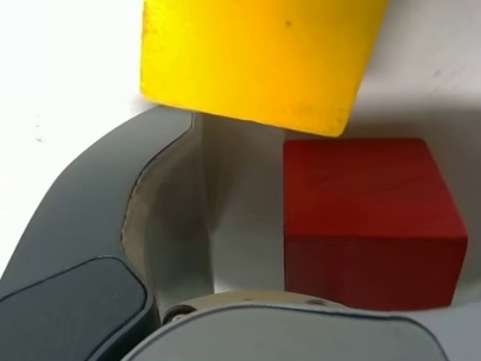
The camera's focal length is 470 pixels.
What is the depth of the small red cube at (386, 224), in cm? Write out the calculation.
True size ≈ 4.0 cm
Opposite edges: (284, 224), (464, 224)
Size in pixels = 464 - 284 = 180 px
Depth = focal length · true size / size in pixels = 470 · 4.0 / 180 = 10.4 cm
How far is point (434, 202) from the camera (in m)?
0.108
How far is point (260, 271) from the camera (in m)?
0.172
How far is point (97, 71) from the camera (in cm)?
13.5
